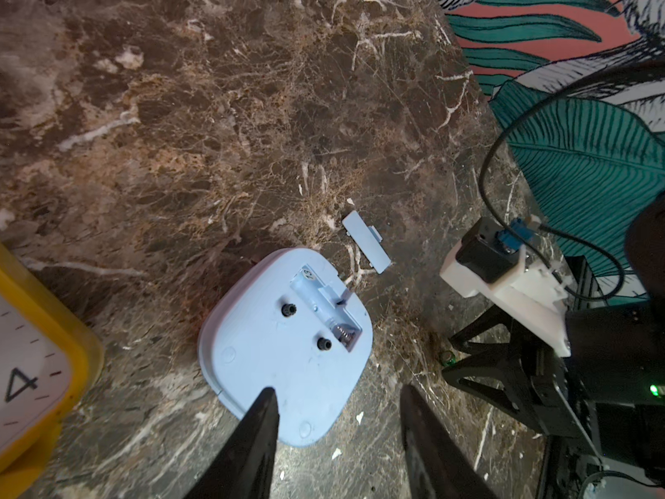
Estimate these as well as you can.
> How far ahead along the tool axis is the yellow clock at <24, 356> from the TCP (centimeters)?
1.5
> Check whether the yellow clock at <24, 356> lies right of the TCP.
nope
